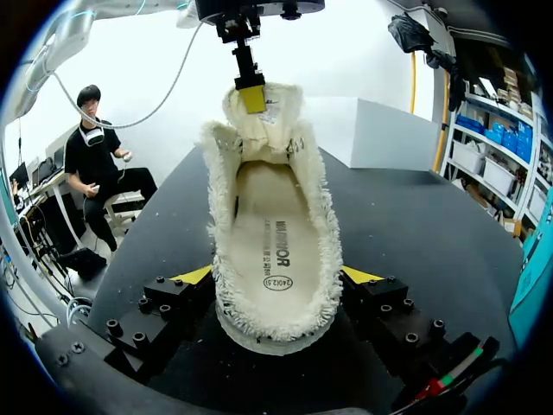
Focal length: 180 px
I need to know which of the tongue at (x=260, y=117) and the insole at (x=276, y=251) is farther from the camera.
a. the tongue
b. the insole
a.
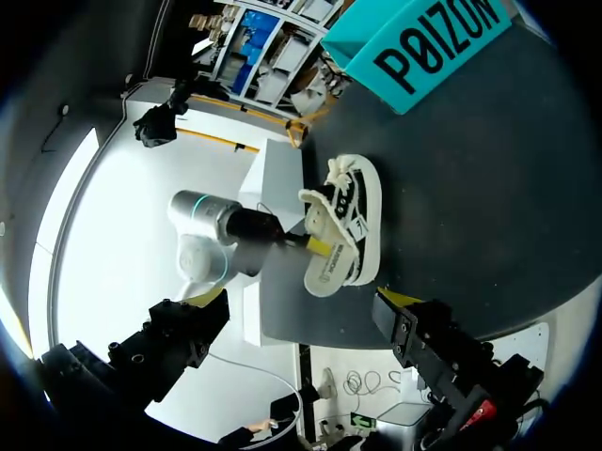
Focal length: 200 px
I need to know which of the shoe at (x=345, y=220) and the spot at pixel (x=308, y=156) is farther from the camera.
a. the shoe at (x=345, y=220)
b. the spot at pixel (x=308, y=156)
b.
